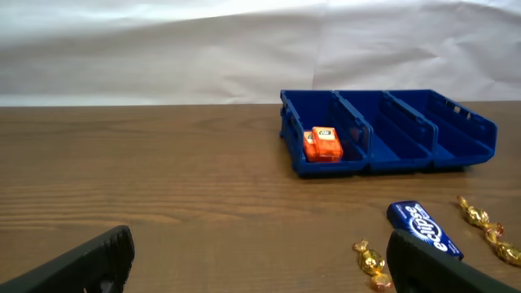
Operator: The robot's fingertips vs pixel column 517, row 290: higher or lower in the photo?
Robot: In the photo, the robot's fingertips appear higher than pixel column 517, row 290.
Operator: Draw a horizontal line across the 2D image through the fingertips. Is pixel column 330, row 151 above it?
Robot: Yes.
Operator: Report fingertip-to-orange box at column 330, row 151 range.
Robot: About 0.307 meters straight-line.
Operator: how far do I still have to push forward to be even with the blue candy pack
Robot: 0.172 meters more.
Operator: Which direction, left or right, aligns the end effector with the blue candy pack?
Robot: Right, I think.
